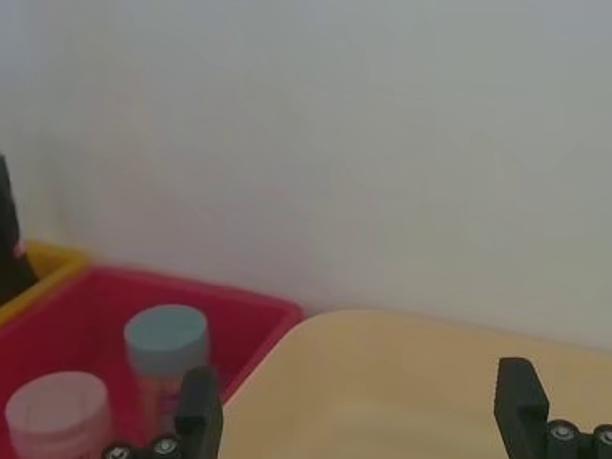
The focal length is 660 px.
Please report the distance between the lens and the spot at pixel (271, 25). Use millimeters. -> ~399 millimeters
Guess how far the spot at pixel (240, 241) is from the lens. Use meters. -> ~0.478 meters
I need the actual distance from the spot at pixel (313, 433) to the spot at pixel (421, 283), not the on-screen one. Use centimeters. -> ~12.0 centimeters
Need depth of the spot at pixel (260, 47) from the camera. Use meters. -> ~0.409 meters
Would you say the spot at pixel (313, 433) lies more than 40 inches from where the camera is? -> no
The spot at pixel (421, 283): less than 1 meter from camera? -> yes
